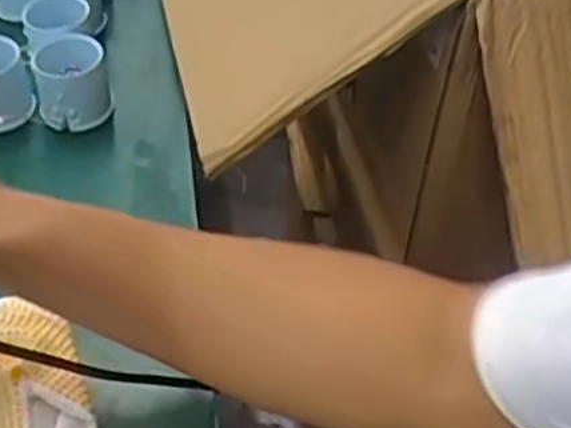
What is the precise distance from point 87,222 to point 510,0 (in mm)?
262

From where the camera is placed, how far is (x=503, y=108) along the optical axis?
46.7 cm

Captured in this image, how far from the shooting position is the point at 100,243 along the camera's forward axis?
1.255ft

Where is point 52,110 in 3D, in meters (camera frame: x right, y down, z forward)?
(-0.175, -0.078, 0.625)

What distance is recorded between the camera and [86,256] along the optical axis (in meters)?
0.39

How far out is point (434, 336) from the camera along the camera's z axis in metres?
0.40

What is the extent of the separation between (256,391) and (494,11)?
0.801 feet

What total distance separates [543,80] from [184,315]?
0.24 m

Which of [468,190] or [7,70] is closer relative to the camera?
[468,190]

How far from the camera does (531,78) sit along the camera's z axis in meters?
0.46

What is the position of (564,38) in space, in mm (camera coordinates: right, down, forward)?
(156, -98, 466)

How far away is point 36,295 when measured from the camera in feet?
1.31

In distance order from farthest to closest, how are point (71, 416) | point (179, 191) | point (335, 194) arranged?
point (335, 194) → point (179, 191) → point (71, 416)

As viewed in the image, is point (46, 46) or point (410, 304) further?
point (46, 46)

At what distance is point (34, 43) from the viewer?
64.7cm

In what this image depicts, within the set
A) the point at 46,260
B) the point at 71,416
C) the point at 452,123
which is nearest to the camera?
the point at 46,260

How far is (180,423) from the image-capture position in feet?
1.51

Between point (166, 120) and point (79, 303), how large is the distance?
26.6cm

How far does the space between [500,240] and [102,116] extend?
0.31 m

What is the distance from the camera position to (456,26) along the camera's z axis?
0.48 metres

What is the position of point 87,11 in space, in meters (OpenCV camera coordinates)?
(-0.160, -0.163, 0.667)

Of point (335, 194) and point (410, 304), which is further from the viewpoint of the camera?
point (335, 194)

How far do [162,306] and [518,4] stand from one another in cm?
25.5
